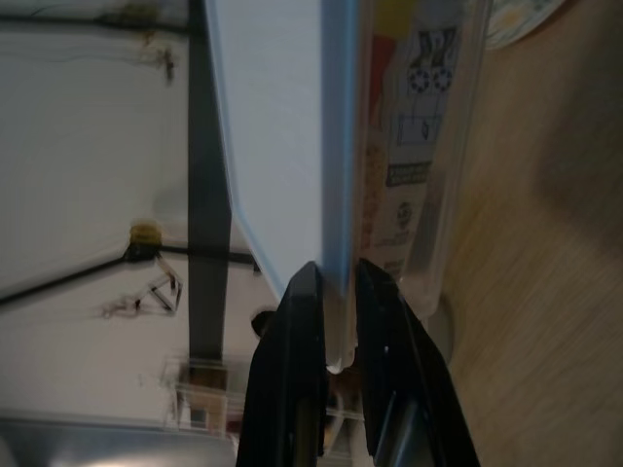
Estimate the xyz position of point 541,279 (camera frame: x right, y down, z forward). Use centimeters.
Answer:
(13.2, 2.6, 22.2)

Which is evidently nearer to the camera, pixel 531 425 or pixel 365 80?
pixel 365 80

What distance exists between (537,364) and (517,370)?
0.018m

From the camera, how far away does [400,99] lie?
0.107 m

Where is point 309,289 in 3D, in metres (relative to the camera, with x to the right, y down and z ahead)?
(-0.001, 0.013, 0.093)

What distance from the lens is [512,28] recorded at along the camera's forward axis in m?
0.266

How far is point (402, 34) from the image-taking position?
0.099 meters

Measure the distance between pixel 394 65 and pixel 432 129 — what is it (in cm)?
2.3

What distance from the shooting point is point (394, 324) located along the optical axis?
0.258ft

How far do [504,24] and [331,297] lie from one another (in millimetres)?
268

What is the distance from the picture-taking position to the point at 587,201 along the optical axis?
19.7cm

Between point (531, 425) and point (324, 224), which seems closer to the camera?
point (324, 224)

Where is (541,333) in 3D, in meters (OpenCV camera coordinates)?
(0.129, 0.056, 0.217)

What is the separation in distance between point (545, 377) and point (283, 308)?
7.67 inches

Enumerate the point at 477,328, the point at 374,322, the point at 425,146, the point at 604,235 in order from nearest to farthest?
the point at 374,322 → the point at 425,146 → the point at 604,235 → the point at 477,328

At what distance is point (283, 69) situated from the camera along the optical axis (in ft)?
0.395

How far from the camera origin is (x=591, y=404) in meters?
0.182

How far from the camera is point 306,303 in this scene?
8.7 centimetres

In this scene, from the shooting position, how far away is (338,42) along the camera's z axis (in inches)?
3.59

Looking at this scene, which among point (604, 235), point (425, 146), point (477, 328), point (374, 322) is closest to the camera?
point (374, 322)

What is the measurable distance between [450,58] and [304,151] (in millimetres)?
48
